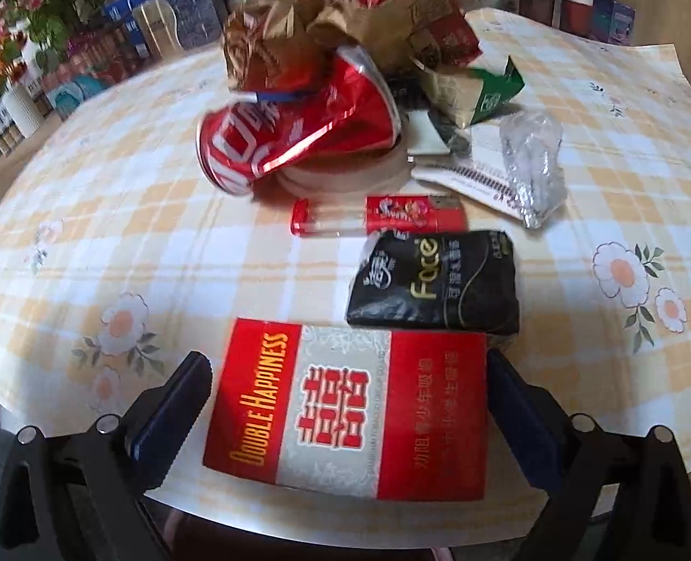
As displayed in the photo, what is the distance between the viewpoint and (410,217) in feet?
0.501

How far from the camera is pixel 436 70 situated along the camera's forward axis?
0.162 metres

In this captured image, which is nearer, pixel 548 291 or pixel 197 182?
pixel 548 291

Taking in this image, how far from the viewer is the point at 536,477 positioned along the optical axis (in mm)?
64

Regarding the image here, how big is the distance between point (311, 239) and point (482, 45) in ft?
1.109

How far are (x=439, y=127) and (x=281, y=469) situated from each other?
0.613 ft

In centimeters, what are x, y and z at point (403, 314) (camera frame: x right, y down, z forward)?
(2.1, 1.2, 11.6)

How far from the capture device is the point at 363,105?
124 mm

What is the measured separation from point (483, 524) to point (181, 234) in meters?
0.210

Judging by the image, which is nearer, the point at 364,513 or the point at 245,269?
the point at 364,513

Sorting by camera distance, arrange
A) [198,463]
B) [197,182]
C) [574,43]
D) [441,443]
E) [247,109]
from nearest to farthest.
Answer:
1. [441,443]
2. [198,463]
3. [247,109]
4. [197,182]
5. [574,43]

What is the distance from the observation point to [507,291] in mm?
111

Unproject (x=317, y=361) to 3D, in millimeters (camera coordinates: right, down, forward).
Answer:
(-9, 25, 102)

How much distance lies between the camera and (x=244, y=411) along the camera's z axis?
0.095 metres

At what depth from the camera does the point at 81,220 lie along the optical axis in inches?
8.49

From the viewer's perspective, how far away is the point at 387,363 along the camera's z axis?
10.0 centimetres

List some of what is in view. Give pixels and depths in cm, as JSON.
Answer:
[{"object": "red lighter", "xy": [378, 215], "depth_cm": 15.5}, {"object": "crushed red can", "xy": [297, 138], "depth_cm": 13.9}, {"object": "black tissue pack", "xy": [435, 281], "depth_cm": 11.8}]

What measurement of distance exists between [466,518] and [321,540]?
52mm
